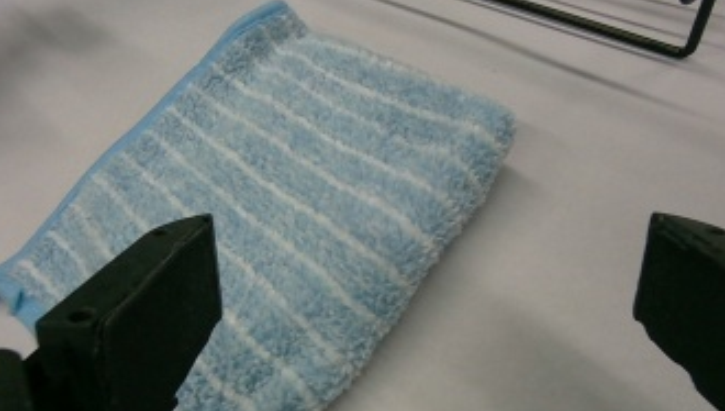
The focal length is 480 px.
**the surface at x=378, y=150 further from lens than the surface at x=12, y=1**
Nope

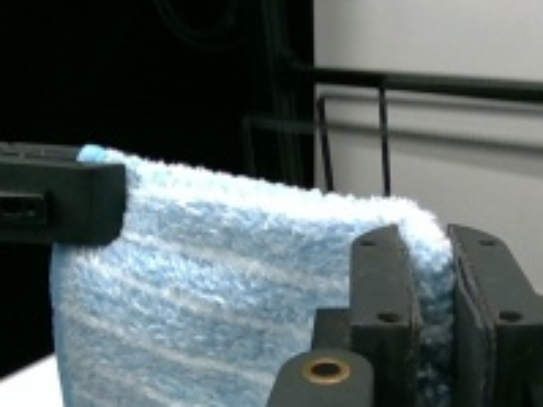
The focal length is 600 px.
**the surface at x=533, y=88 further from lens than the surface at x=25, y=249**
Nope

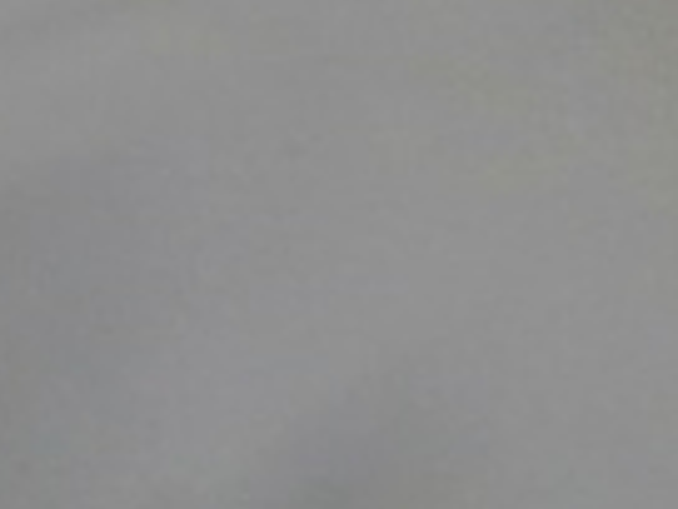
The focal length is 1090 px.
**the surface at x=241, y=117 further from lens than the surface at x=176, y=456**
Yep

